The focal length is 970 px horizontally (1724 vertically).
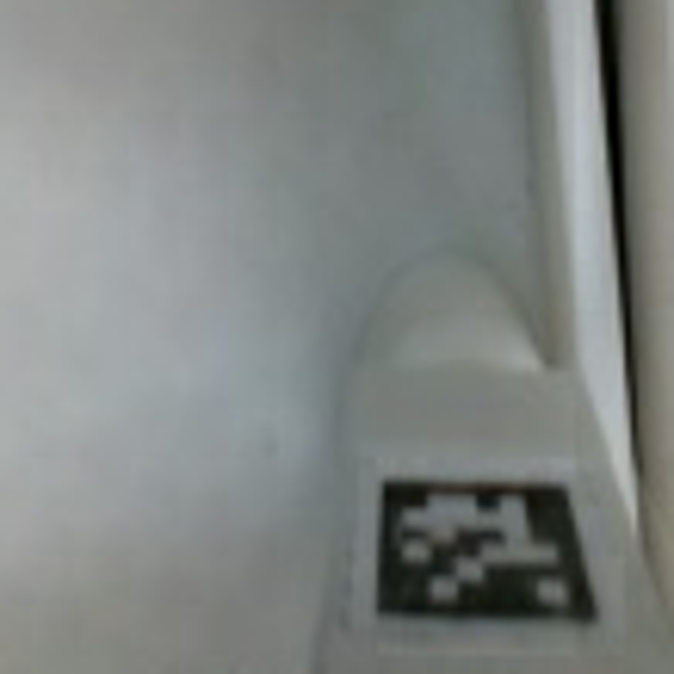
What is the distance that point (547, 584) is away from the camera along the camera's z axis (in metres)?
0.089

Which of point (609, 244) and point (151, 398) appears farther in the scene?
point (151, 398)

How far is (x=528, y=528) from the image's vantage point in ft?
0.316

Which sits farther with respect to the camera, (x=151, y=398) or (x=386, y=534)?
(x=151, y=398)

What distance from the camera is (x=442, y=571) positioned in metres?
0.091

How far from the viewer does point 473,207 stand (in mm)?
160

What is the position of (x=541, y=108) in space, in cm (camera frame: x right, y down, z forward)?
(3.1, -2.0, 14.7)

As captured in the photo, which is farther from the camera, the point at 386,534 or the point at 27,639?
the point at 27,639

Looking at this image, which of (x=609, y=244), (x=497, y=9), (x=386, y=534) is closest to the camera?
(x=386, y=534)

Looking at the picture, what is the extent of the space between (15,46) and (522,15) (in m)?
0.080

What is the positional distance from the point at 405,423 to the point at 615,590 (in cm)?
3.3

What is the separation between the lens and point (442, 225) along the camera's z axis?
0.528 feet

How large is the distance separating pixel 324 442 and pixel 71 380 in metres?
0.042

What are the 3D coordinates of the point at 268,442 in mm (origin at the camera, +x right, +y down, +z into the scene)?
(-11, 10, 167)

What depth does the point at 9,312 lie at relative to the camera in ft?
0.541

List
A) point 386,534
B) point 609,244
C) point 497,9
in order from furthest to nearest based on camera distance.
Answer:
point 497,9
point 609,244
point 386,534

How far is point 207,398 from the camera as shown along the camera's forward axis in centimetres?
16.6

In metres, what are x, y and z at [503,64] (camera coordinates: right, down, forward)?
(0.027, -0.025, 0.157)

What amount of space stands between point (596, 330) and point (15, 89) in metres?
0.093

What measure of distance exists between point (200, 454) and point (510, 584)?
8.7 cm

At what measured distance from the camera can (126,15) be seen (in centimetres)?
15.9

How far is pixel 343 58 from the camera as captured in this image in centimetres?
15.8

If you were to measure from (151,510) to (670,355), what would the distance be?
8.6 centimetres
